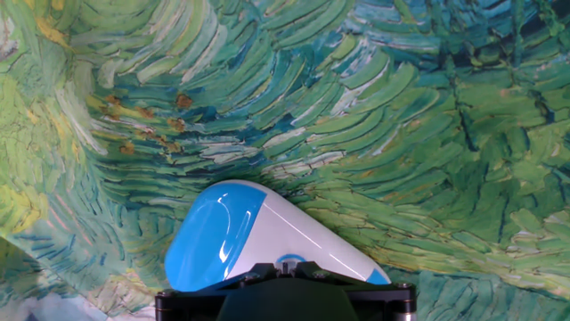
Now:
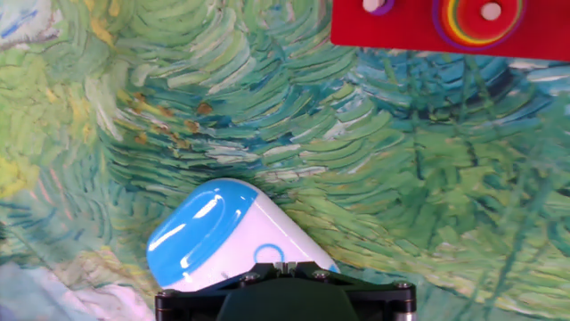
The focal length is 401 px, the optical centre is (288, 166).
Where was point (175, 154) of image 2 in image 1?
[169, 160]
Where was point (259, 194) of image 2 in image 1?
[269, 194]
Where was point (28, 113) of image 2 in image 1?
[19, 140]
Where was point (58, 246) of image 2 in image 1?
[86, 273]
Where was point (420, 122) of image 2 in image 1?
[459, 72]
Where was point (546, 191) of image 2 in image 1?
out of view
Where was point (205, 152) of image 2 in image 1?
[199, 153]
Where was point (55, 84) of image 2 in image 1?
[32, 103]
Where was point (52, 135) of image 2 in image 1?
[47, 158]
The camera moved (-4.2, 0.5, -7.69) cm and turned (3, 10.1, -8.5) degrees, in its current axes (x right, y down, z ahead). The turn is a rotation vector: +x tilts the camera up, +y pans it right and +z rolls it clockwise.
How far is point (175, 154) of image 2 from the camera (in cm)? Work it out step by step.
Match in image 1: (169, 160)
Lens distortion: small
Corrected for the turn = (169, 160) rotated by (-3, -10.1, 8.5) degrees = (88, 157)
Parallax in x = 88 - 175 = -87 px
Pixels from centre = 88 - 288 = -200 px
Depth = (focal length * move right - pixels from centre * move ahead) / parallax = (401 * (-4.2) - (-200) * (-7.69)) / (-87) = (-1684.2 - 1538) / (-87) = -3222.2 / (-87) = 37.0 cm
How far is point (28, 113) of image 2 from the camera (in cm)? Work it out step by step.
Match in image 1: (19, 140)
Lens distortion: small
Corrected for the turn = (19, 140) rotated by (-3, -10.1, 8.5) degrees = (-90, 108)
Parallax in x = -90 - 28 = -118 px
Pixels from centre = -90 - 288 = -378 px
Depth = (focal length * move right - pixels from centre * move ahead) / parallax = (401 * (-4.2) - (-378) * (-7.69)) / (-118) = (-1684.2 - 2906.82) / (-118) = -4591.02 / (-118) = 38.9 cm
